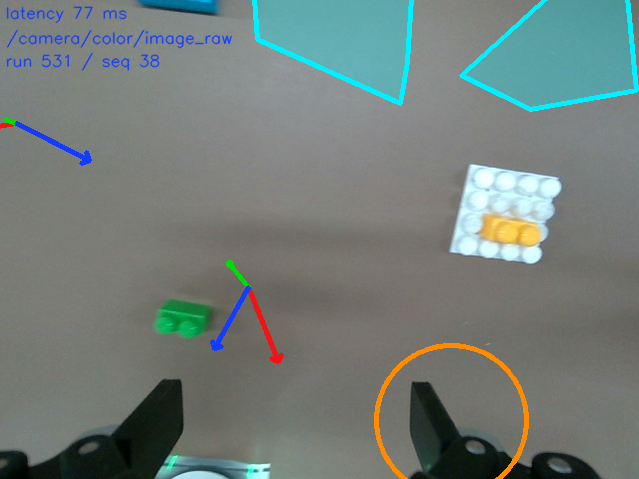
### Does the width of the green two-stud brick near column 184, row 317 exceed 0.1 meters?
no

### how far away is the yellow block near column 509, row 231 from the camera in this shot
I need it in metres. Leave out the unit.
0.533

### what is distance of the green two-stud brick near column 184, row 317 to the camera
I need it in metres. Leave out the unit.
0.540

